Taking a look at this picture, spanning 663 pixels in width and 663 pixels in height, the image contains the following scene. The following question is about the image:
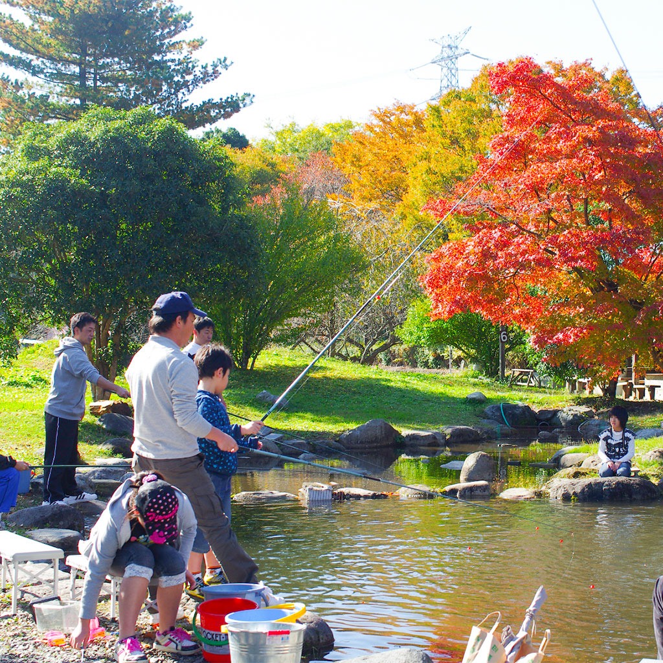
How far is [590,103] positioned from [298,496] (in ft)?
24.4

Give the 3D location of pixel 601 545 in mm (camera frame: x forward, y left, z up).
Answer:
(6680, -2331, -1849)

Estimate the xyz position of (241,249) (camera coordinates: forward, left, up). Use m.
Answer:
(14.76, 1.72, 1.56)

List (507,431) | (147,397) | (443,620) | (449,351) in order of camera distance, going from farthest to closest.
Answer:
1. (449,351)
2. (507,431)
3. (443,620)
4. (147,397)

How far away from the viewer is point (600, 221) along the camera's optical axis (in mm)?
13422

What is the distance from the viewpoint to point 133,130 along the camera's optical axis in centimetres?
1373

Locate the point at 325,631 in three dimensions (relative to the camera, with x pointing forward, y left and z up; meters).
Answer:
(4.17, 0.03, -1.62)

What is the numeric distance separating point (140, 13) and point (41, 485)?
19183mm

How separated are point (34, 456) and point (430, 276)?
6540 mm

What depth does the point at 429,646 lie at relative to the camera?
4.30 meters

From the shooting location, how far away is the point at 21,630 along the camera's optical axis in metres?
3.94

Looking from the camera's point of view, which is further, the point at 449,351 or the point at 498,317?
the point at 449,351

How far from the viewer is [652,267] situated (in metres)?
12.7

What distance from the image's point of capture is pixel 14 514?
616 centimetres

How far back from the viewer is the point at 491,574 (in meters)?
5.75

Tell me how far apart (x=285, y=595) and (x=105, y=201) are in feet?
31.8

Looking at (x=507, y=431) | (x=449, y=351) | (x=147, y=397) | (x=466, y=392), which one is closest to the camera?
(x=147, y=397)

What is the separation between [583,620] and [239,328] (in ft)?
48.2

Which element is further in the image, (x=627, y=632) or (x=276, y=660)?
(x=627, y=632)

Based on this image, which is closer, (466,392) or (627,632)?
(627,632)

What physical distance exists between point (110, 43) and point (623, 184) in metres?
17.0

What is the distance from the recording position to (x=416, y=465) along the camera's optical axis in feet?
39.9

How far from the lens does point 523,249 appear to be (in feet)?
38.6
